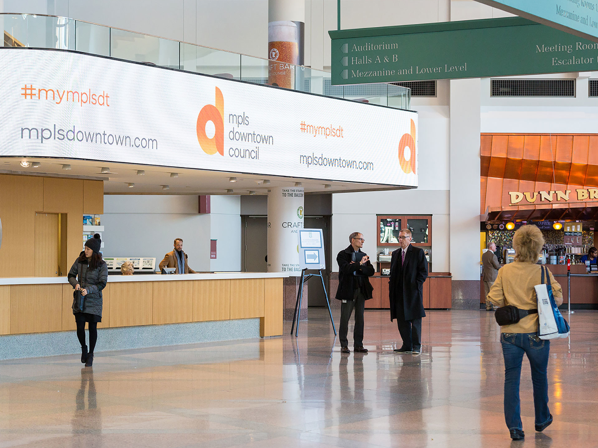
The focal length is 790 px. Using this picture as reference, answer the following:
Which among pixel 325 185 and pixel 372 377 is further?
pixel 325 185

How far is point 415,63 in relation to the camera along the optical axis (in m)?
8.74

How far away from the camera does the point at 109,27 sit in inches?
434

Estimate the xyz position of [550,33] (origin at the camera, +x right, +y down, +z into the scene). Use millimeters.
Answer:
(2618, -1980, 8245)

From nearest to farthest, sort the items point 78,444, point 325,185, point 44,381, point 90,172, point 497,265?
point 78,444
point 44,381
point 90,172
point 325,185
point 497,265

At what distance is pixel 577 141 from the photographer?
21.5 m

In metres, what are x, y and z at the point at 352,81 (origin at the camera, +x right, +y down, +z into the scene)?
(0.62, -1.66, 9.19)

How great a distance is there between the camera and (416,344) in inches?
438

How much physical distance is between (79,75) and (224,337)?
4.77 m

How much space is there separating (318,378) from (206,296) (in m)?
4.11

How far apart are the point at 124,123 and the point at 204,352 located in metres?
3.45

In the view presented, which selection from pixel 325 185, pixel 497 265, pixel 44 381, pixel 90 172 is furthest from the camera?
pixel 497 265

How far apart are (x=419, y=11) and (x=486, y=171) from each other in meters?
4.73

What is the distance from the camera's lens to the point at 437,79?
27.5ft

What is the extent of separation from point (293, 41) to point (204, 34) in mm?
6134

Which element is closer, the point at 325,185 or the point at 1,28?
the point at 1,28

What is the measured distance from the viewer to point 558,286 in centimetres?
617

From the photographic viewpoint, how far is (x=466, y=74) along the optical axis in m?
8.51

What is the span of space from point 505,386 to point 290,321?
10224 mm

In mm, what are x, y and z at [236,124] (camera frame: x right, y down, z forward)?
(-1014, -1611, 12791)

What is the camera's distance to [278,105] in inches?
532

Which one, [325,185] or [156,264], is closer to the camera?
[325,185]

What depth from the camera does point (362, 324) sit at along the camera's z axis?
11.3 m
